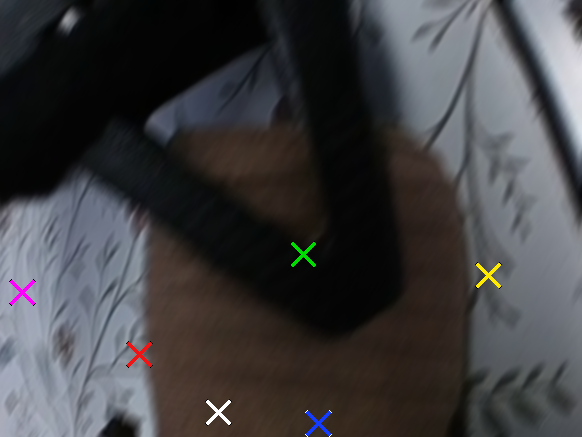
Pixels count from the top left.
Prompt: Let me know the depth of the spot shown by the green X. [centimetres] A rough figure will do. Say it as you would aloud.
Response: Eight centimetres

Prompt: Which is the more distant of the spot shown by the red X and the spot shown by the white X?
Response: The spot shown by the red X

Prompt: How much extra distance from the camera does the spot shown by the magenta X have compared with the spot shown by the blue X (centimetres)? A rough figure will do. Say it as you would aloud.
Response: Fourteen centimetres

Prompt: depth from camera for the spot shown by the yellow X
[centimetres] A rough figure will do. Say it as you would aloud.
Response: Ten centimetres

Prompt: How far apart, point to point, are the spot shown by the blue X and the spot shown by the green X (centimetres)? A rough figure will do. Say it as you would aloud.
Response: Three centimetres

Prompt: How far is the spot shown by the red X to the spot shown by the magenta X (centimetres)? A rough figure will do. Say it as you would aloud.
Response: Ten centimetres

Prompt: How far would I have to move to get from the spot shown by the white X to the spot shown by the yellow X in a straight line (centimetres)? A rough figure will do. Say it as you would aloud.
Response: Six centimetres

